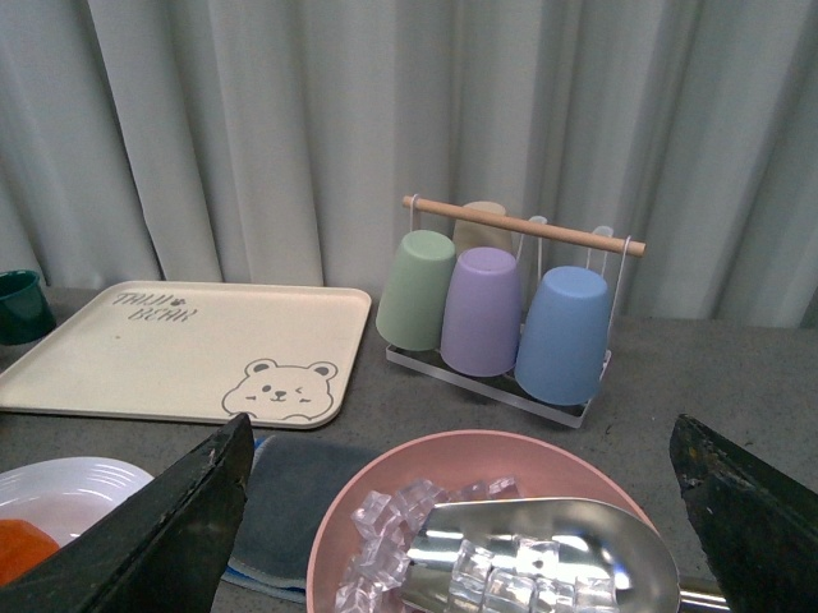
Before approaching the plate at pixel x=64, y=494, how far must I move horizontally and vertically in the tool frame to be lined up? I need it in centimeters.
29.4cm to the left, then 26.9cm down

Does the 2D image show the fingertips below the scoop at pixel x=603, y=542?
no

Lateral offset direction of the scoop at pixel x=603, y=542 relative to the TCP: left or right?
right

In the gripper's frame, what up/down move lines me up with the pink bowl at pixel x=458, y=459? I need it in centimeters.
20.2cm down

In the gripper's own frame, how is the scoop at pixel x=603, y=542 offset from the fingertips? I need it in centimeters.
10.0cm to the right, then 18.3cm down, then 10.5cm forward

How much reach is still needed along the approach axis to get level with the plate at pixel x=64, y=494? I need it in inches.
8.2in

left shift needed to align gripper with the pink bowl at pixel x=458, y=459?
no

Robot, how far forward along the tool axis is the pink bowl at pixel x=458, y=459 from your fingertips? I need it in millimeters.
186mm

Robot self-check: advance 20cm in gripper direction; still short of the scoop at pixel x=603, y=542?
no

